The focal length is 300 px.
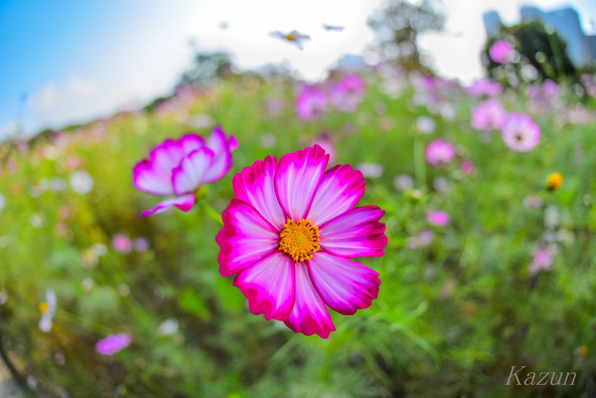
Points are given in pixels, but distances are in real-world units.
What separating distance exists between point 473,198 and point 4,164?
1509 millimetres

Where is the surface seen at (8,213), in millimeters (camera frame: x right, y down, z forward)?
(-1185, 60, 1210)

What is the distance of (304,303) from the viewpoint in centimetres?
27

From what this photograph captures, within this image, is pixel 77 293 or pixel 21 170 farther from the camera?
pixel 21 170

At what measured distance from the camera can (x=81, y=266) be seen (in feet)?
3.67

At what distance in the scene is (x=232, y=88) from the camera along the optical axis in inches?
98.8

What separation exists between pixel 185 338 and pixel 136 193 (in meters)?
0.89

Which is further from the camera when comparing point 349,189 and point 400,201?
point 400,201

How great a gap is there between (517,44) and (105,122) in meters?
2.96

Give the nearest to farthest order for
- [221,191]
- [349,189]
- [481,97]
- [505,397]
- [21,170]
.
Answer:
[349,189] → [505,397] → [221,191] → [21,170] → [481,97]

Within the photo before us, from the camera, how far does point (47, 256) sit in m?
1.17

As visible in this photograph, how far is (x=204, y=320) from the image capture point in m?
1.09

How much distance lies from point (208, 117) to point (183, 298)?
1.10 metres

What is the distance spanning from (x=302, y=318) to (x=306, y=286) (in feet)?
0.11

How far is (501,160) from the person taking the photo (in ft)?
4.41

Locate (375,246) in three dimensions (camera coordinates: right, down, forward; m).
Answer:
(0.07, 0.05, 0.28)

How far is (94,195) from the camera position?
5.04 feet

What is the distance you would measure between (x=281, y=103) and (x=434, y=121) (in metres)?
1.01

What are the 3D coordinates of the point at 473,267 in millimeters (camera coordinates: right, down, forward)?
(536, 207, 901)

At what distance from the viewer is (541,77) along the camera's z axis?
96 cm

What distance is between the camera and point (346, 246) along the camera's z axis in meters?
0.30

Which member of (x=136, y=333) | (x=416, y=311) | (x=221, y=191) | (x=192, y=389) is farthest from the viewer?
(x=221, y=191)
